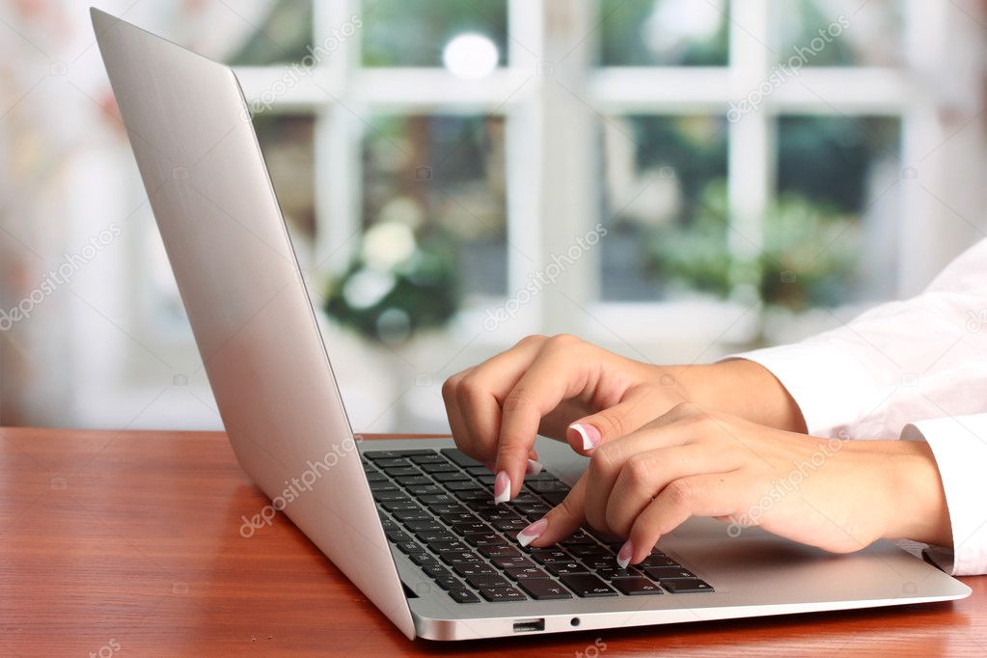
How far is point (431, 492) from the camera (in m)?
1.10
